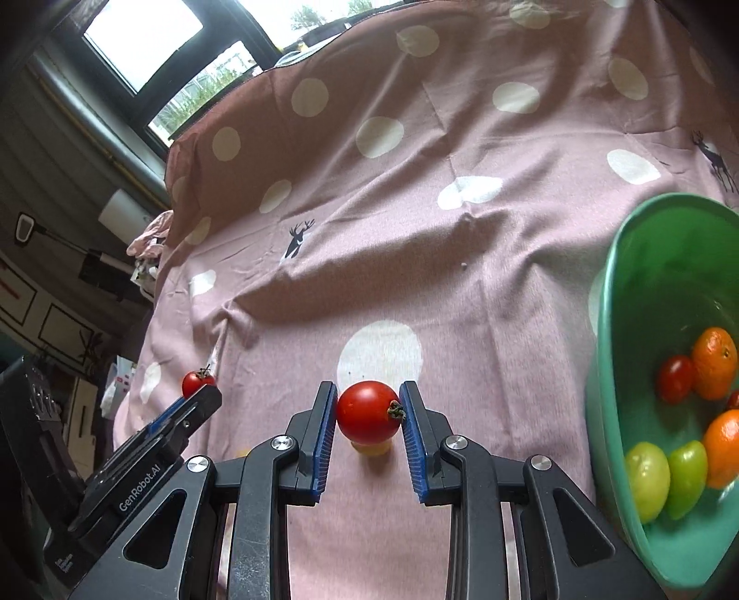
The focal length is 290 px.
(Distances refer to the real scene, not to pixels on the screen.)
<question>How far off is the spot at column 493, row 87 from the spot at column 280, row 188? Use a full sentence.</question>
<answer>Measured in 3D, the distance from the spot at column 280, row 188 to the spot at column 493, row 87 is 36 cm.</answer>
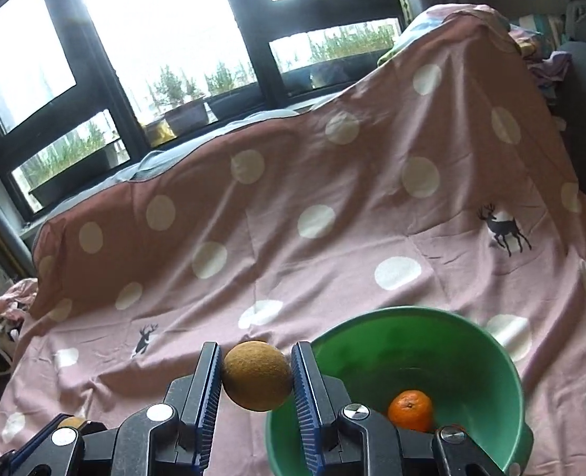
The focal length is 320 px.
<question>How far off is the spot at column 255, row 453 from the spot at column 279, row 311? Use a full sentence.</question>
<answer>Measured in 3D, the distance from the spot at column 279, row 311 to the spot at column 255, row 453 is 20 cm.</answer>
